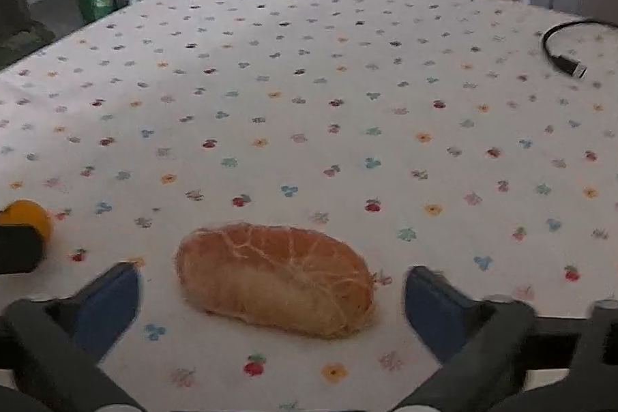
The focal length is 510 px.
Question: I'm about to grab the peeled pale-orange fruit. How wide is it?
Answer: 3.5 centimetres

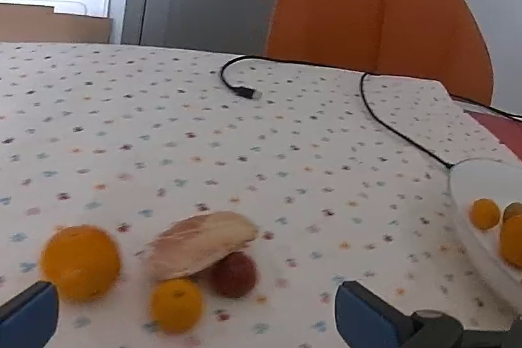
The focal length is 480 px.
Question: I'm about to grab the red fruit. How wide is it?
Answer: 2.6 centimetres

